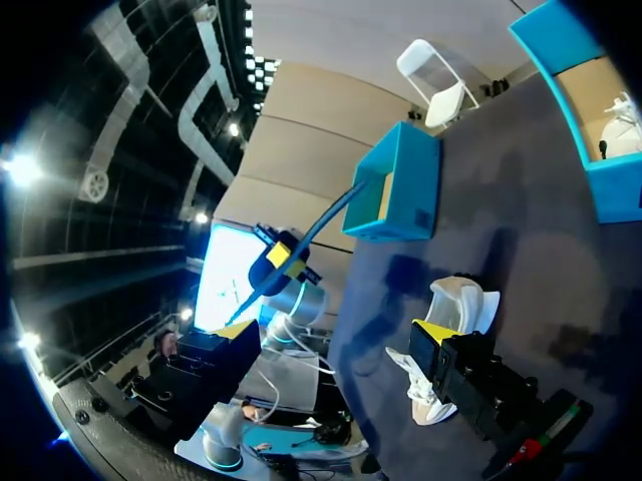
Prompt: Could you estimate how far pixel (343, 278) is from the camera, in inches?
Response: 85.9 inches

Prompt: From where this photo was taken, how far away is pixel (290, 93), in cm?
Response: 204.2 centimeters

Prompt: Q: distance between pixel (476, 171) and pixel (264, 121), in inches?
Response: 98.5 inches

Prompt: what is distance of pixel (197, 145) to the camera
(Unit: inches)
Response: 153.0 inches

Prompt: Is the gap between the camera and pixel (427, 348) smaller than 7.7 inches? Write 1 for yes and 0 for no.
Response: 1

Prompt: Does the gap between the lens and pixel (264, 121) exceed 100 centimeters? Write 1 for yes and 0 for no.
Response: 1

